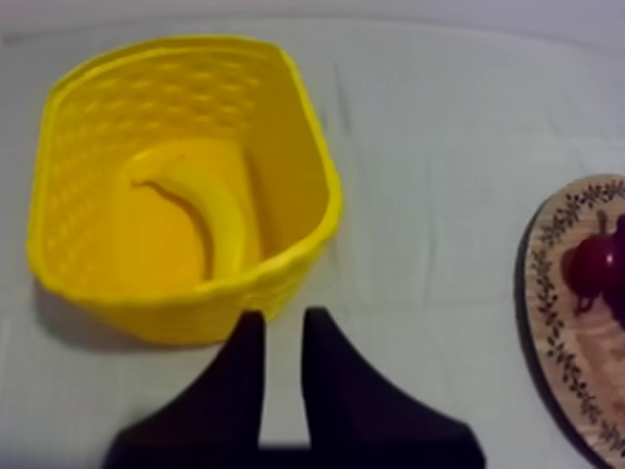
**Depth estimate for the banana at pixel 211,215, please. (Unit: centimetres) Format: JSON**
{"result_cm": 38.9}

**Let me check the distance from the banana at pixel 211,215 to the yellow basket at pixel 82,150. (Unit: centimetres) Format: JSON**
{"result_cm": 12.0}

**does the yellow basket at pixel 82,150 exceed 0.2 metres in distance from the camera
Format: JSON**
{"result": true}

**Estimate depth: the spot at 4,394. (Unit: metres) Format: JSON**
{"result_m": 0.303}

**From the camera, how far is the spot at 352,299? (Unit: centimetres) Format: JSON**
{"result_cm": 37.6}

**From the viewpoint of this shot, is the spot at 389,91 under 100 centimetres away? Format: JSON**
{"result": true}

